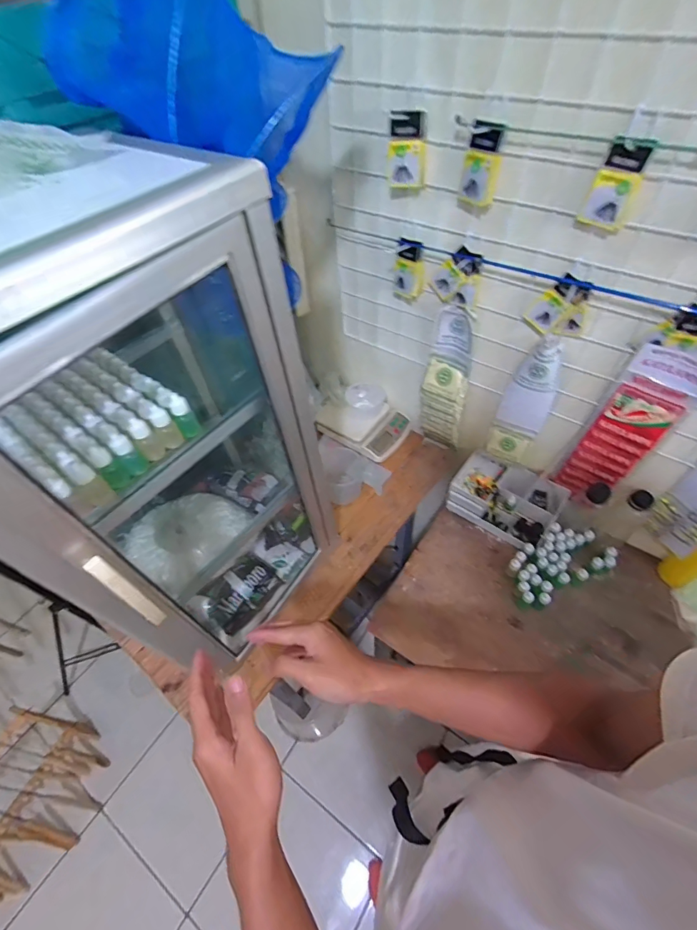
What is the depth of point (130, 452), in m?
0.433
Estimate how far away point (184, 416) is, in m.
0.455
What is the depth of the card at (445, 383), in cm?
92.8
